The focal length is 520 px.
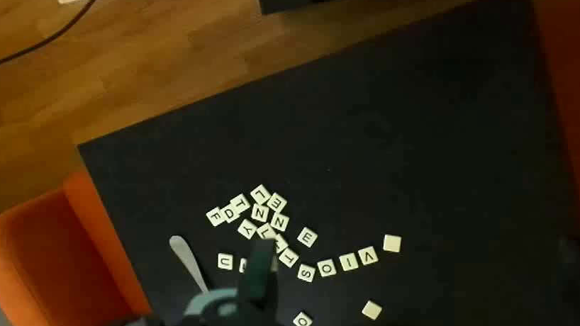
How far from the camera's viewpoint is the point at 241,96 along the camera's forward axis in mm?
599

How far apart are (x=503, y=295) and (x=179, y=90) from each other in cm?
123.2

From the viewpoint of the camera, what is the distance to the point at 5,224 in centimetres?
112.7

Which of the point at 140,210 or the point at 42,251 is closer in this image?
the point at 140,210

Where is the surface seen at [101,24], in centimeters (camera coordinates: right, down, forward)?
(-55.8, -41.1, 161.9)

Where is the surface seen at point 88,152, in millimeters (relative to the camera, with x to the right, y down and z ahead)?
(-254, -12, 676)

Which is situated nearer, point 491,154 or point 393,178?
point 491,154

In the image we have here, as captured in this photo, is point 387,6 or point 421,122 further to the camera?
point 387,6

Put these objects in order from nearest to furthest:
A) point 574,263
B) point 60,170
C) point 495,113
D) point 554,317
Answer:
point 574,263, point 495,113, point 554,317, point 60,170

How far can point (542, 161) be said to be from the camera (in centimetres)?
52.6

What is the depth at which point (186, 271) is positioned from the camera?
2.238 feet

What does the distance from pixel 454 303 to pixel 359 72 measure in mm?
289

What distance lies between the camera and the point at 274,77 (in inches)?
22.92

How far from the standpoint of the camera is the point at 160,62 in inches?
62.85

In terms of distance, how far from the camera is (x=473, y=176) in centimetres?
54.9

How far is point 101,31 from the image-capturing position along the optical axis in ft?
5.33

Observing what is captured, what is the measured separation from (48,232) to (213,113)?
0.76 meters

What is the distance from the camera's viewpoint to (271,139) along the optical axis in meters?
0.60

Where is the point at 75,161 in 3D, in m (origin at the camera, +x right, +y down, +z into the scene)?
(-0.712, -0.001, 1.787)

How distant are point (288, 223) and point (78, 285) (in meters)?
0.76

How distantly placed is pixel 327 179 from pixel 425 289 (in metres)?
0.17

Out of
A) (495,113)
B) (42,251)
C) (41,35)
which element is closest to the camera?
(495,113)

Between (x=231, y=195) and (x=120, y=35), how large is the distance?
1.15 meters
